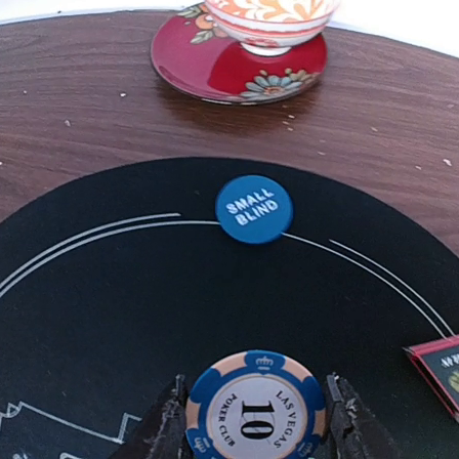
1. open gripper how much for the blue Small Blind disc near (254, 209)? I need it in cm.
Approx. 4.9 cm
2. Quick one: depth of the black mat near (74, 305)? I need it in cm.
Approx. 19.3 cm
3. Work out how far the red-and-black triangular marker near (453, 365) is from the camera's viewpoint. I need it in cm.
Approx. 18.0 cm
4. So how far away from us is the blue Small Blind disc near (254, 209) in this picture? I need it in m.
Approx. 0.223 m
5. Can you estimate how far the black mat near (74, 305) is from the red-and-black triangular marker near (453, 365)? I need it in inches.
Approx. 9.5 in
